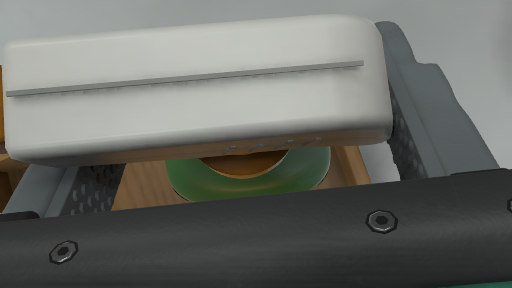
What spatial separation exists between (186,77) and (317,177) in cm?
14.1

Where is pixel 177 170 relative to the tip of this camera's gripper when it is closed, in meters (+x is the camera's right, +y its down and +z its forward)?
(-0.032, 0.038, 0.049)

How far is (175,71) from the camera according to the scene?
0.090m

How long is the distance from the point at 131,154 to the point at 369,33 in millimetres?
54

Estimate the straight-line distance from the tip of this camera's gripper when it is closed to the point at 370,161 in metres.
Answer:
0.248

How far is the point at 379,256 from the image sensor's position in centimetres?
6.7

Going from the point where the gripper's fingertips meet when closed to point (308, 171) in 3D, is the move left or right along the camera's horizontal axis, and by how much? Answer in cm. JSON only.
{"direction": "right", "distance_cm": 2.5}

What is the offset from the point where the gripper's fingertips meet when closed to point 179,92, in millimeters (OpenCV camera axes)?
(-12, 17, -73)

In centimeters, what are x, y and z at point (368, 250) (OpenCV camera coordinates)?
(1.6, 1.5, 6.8)

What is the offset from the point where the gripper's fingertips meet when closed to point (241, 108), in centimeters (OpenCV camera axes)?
(0.0, 2.0, -7.3)

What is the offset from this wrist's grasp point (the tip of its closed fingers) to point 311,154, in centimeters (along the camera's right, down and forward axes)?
(2.6, 3.1, 4.2)

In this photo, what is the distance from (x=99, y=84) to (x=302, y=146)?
0.046m

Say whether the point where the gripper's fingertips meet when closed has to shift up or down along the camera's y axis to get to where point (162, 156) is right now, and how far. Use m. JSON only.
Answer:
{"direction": "down", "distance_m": 0.029}

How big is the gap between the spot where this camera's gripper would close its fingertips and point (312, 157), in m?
0.060

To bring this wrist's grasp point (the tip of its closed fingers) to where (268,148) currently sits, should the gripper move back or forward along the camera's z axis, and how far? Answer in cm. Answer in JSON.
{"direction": "back", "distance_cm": 5.2}

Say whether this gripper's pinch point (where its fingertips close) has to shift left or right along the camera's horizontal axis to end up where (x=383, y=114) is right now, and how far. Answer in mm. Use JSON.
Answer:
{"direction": "right", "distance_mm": 28}

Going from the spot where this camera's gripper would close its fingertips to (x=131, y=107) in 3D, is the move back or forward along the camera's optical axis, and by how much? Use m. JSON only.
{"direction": "back", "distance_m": 0.074}

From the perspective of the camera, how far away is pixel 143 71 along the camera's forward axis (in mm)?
90

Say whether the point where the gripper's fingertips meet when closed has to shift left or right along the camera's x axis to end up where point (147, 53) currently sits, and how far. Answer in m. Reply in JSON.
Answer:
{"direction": "left", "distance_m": 0.018}

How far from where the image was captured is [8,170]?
0.381m
